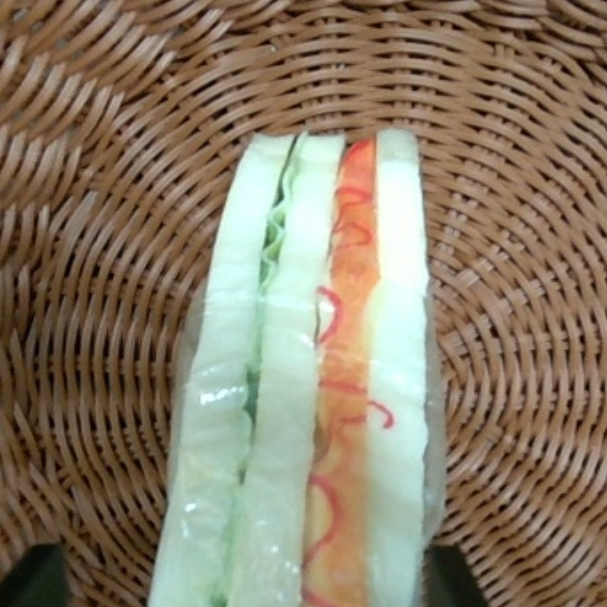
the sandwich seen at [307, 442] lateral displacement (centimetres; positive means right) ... +1.3
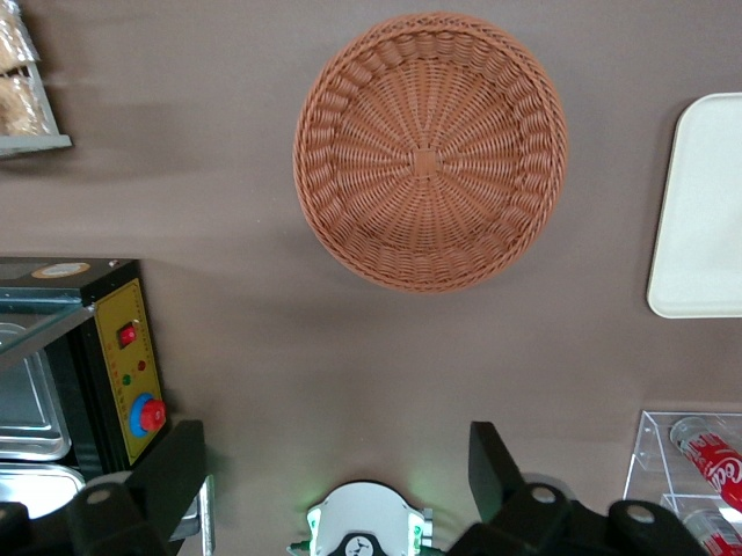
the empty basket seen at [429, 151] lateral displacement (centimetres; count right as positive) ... +7.8
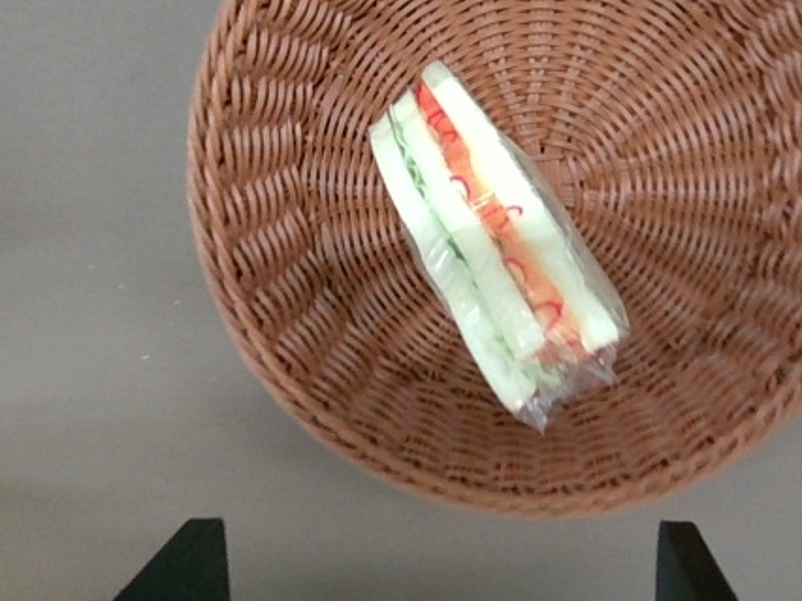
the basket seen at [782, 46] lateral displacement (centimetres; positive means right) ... +13.0
